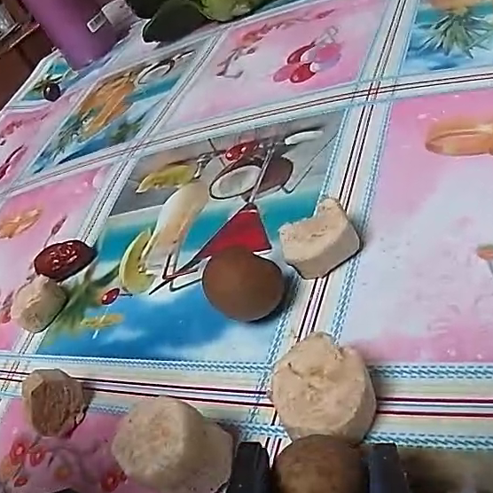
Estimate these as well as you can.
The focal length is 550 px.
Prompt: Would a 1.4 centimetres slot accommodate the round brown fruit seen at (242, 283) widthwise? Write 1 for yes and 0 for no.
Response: 0

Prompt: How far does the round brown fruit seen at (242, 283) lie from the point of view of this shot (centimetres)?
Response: Estimated at 16.4 centimetres.

